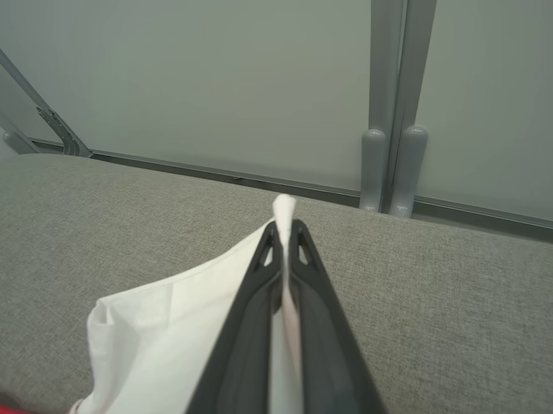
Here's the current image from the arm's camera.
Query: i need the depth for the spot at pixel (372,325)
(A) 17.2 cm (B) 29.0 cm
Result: (A)
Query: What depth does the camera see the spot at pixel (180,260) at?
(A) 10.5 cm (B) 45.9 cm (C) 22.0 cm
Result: (C)
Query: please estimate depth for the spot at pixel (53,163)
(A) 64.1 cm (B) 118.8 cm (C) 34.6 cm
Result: (C)
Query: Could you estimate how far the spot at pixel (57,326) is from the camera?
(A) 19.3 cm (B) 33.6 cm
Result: (A)
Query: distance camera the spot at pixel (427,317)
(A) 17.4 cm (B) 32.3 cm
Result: (A)
